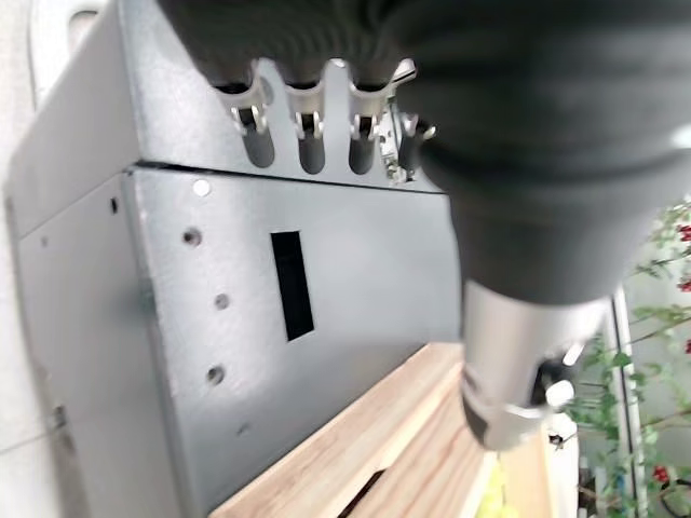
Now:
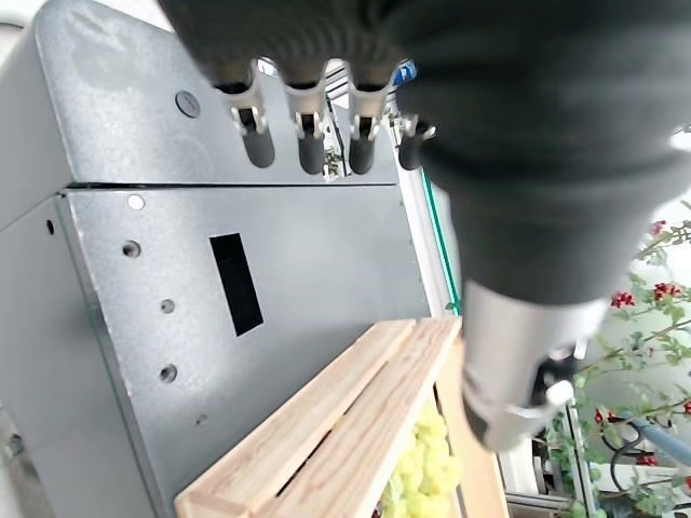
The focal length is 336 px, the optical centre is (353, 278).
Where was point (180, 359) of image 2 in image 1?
[229, 361]
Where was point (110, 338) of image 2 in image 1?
[160, 330]
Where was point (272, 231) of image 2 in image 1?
[332, 232]
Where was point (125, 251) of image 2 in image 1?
[186, 239]
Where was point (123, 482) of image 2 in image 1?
[155, 488]
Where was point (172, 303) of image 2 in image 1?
[227, 299]
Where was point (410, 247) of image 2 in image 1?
hidden
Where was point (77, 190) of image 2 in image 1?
[144, 168]
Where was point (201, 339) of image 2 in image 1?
[251, 340]
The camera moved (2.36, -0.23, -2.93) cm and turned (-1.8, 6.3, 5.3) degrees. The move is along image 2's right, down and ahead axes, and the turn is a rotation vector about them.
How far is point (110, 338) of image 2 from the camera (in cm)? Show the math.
Match in image 1: (160, 330)
Lens distortion: small
Without the rotation = (160, 330) rotated by (1.8, -6.3, -5.3) degrees = (114, 343)
Parallax in y = 343 − 338 = 5 px, too small to triangulate
Depth ≈ 20.8 cm
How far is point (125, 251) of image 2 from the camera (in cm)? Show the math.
Match in image 1: (186, 239)
Lens distortion: small
Without the rotation = (186, 239) rotated by (1.8, -6.3, -5.3) degrees = (133, 244)
Parallax in x = 133 − 125 = 8 px, too small to triangulate
Depth ≈ 22.7 cm
